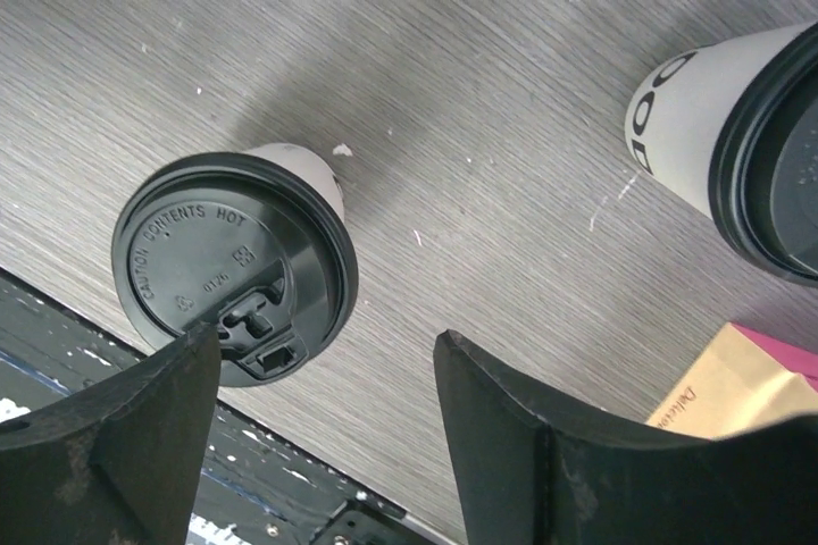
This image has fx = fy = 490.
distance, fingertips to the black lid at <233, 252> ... 44 millimetres
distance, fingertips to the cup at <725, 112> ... 147 millimetres
